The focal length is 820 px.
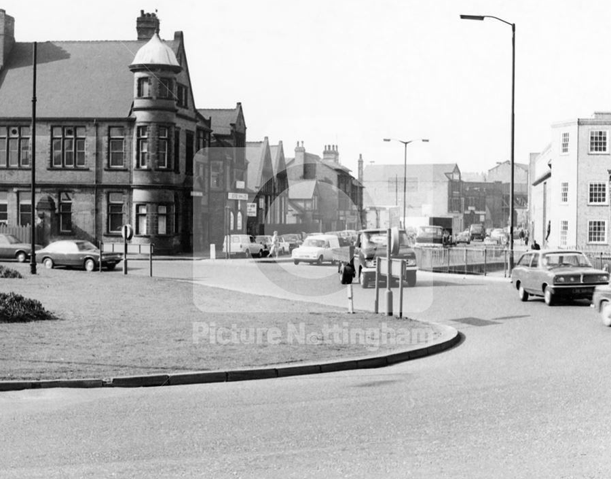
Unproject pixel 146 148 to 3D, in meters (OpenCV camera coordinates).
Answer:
(-10.00, -5.72, 51.34)

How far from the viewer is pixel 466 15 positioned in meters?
32.4

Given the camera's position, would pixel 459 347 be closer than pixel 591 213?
Yes

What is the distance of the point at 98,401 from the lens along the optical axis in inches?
402

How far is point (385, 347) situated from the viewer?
14.4m

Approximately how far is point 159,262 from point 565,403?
1412 inches

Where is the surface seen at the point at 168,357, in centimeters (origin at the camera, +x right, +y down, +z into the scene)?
(-217, 186, 1295)

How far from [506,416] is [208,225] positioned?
5005cm

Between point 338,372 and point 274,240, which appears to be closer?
point 338,372

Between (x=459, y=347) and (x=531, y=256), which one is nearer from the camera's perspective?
(x=459, y=347)

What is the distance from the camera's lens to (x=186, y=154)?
54.2m

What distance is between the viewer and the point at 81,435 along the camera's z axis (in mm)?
8426

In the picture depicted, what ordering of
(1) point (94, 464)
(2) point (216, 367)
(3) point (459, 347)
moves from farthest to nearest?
(3) point (459, 347) > (2) point (216, 367) > (1) point (94, 464)

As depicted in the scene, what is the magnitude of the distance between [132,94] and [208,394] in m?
44.4

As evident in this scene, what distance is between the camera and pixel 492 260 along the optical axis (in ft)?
135

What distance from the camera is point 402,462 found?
739 cm

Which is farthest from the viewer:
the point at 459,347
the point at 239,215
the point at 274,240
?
the point at 239,215

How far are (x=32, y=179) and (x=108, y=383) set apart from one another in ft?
84.2

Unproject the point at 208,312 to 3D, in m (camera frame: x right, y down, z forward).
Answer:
(-2.30, 1.73, 19.35)

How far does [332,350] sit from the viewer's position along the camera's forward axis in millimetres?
13947

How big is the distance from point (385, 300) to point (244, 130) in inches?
1920

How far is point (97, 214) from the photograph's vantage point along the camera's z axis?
5274cm

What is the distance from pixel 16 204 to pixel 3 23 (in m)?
12.5
